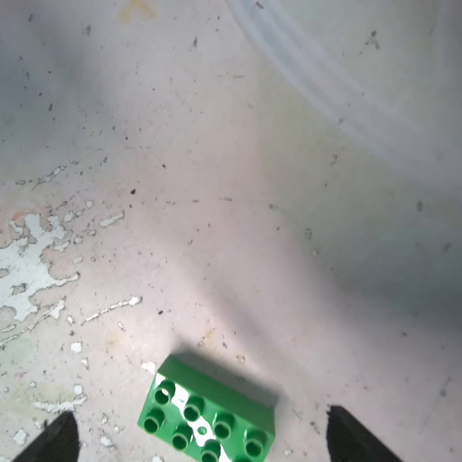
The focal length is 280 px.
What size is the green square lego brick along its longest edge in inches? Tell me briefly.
Tip to tip, the green square lego brick measures about 2.4 inches.
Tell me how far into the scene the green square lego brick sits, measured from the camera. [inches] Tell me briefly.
The green square lego brick appears at a camera distance of 5.4 inches.
